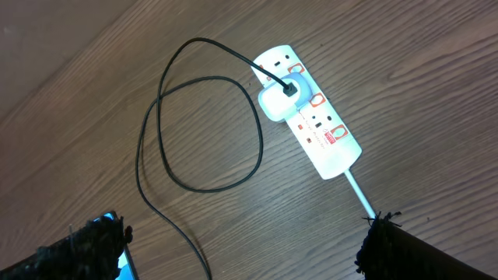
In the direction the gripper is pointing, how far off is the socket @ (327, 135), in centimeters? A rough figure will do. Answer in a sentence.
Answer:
Along the gripper's pointing direction, the socket @ (327, 135) lies ahead of the fingertips by 24 cm.
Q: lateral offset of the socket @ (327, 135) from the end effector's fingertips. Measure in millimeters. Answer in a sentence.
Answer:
Centering the tool tip on the socket @ (327, 135) calls for a sideways translation of 108 mm right.
